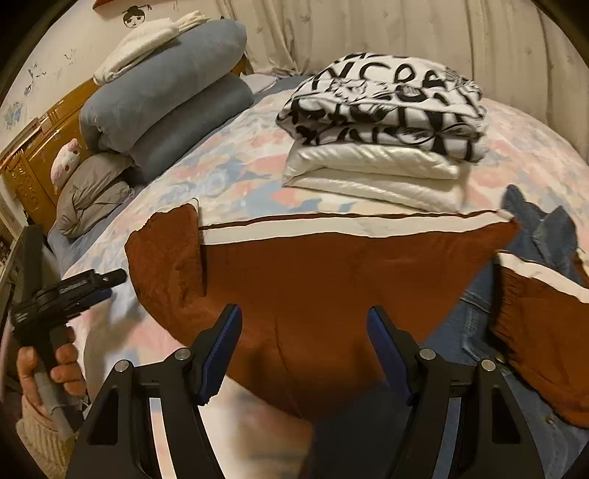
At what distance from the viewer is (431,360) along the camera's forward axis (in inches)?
2.69

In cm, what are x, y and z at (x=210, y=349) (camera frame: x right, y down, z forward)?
(-3.7, 4.1, 7.8)

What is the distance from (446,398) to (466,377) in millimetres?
17

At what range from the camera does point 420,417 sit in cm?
4.5

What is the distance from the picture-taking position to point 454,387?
5.6cm

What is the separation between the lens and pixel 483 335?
171 millimetres

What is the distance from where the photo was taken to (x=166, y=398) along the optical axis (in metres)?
0.051

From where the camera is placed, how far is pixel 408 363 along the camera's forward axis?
7.0cm

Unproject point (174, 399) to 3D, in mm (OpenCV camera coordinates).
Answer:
(-40, 48, 51)

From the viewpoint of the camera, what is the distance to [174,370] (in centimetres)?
6.5

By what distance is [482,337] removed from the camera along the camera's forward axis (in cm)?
17.0

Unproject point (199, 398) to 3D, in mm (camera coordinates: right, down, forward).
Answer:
(-35, 51, 57)

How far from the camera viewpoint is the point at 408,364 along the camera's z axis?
6.9cm
